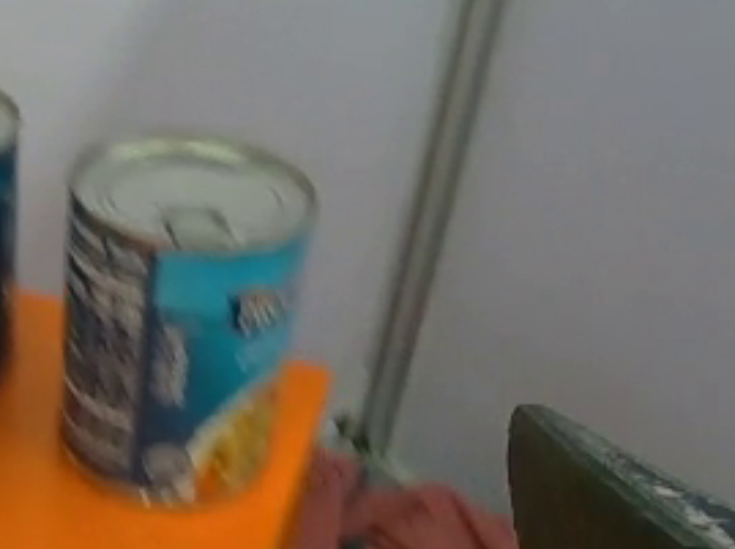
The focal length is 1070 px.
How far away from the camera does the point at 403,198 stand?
887 mm

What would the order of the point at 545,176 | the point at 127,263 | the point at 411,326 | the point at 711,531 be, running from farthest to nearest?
the point at 411,326 → the point at 545,176 → the point at 127,263 → the point at 711,531

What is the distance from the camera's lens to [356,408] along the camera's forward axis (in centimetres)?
100.8

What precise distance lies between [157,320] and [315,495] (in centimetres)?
49.4

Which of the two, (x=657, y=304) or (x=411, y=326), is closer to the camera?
(x=657, y=304)

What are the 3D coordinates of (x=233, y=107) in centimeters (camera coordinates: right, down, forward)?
(-9.0, -11.0, 70.7)

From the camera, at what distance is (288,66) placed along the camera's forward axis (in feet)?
2.37

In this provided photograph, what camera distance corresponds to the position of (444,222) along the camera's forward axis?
907 mm

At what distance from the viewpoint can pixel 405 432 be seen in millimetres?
1014

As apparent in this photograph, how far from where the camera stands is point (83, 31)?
1.949 feet

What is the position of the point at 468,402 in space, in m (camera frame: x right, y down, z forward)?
(0.084, 0.111, 0.943)

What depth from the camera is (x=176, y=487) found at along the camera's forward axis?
37.6cm

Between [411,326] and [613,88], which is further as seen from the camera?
[411,326]

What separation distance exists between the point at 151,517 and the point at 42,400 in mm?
75

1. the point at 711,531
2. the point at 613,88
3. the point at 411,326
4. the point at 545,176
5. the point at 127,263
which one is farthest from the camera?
the point at 411,326

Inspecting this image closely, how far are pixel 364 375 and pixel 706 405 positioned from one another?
12.52 inches

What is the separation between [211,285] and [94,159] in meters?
0.07

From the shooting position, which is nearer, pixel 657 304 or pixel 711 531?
pixel 711 531

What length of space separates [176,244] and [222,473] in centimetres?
9.7

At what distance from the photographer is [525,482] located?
0.468 ft

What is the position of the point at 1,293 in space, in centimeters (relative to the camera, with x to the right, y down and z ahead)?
(-14.1, 0.7, 39.6)

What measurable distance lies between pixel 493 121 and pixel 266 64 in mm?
224

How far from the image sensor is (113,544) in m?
0.36
